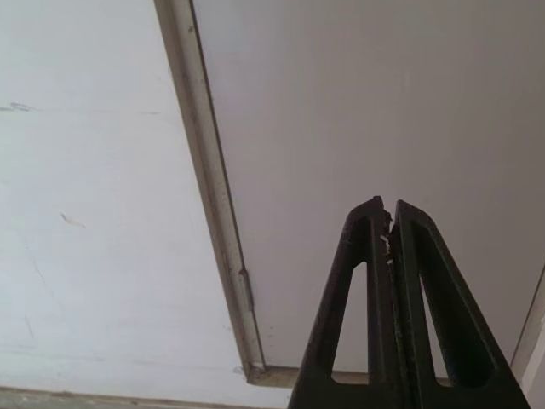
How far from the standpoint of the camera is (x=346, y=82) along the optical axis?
71.6 centimetres

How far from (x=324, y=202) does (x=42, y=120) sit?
407mm

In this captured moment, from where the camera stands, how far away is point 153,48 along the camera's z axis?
708mm

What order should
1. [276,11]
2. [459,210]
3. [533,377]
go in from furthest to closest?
[533,377], [459,210], [276,11]

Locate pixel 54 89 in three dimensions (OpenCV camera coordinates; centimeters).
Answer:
(-28.0, -14.7, 77.4)

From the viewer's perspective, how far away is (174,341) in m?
1.087

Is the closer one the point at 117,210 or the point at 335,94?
the point at 335,94

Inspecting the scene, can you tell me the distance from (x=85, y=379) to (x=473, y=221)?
89.4cm

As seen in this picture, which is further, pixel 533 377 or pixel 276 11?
pixel 533 377

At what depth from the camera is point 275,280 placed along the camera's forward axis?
0.975m

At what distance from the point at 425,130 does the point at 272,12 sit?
0.247 m

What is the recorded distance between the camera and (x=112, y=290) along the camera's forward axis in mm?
1021

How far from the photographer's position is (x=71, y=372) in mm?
1224

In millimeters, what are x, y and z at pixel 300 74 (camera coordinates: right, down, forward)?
(38, -165, 723)

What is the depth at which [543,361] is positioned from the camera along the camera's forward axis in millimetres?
938

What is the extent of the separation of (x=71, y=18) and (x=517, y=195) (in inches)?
24.54

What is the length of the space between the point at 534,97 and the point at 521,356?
1.756ft

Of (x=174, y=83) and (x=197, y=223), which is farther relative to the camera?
(x=197, y=223)

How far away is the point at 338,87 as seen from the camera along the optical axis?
28.48 inches

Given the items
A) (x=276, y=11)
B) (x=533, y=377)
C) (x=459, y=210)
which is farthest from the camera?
(x=533, y=377)

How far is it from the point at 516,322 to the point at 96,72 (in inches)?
30.50

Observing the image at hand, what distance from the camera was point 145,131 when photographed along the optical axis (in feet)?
2.585

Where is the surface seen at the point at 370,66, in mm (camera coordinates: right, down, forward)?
(124, -172, 696)
